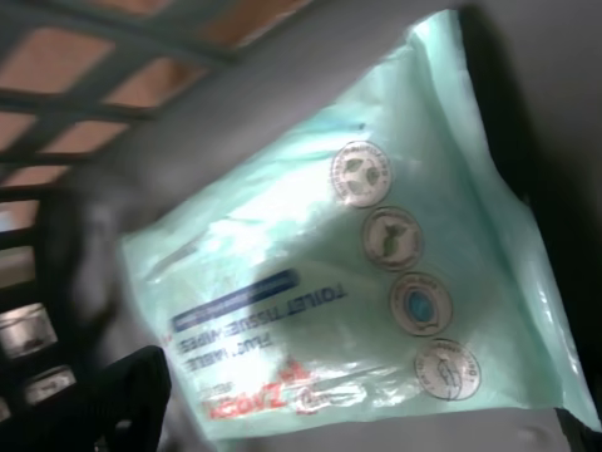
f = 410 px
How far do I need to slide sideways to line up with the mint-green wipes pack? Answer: left by 0.003 m
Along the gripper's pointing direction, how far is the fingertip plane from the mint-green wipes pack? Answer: about 0.014 m
